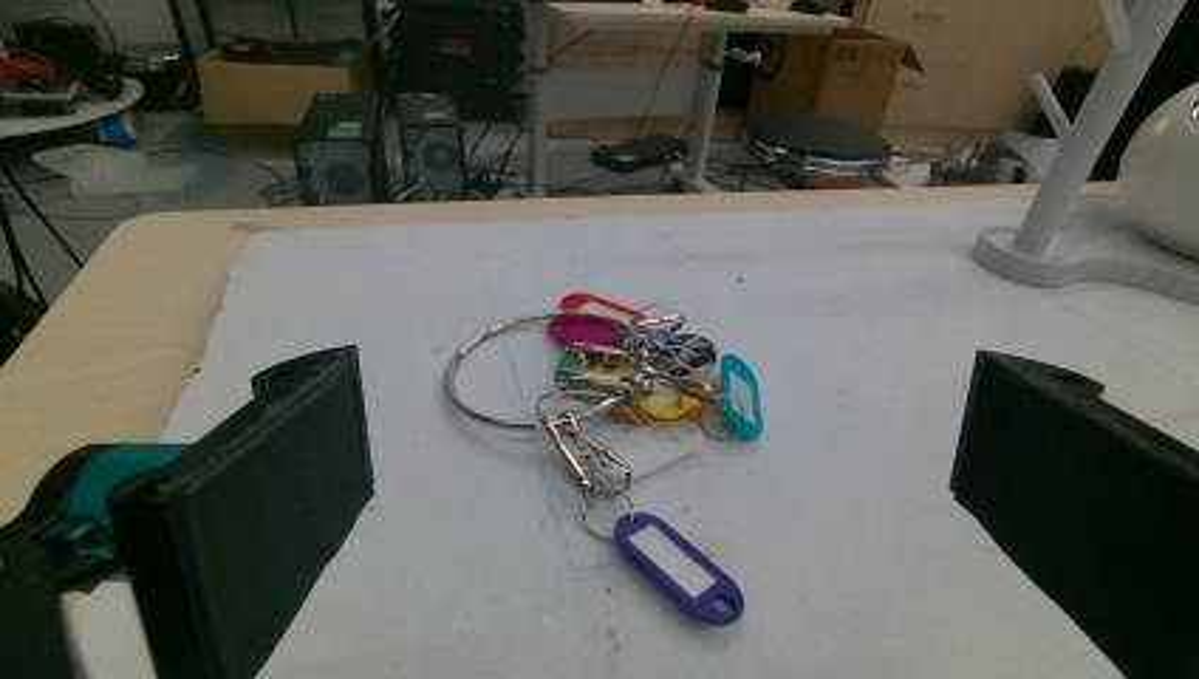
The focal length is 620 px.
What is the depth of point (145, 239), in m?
0.388
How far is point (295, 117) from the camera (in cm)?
217.7
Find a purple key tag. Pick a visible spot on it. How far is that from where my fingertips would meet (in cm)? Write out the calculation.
Where the fingertips would meet: at (652, 380), depth: about 11.4 cm
Purple key tag: at (688, 578), depth: about 19.4 cm
Forward = object depth - fingertip depth = 19.4 - 11.4 = 8.0 cm
Right of the fingertips: about 1.9 cm
Down from the fingertips: about 6.8 cm
Total distance = sqrt(forward^2 + right^2 + down^2) = sqrt(8.0^2 + 1.9^2 + 6.8^2) = 10.7 cm
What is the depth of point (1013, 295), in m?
0.377
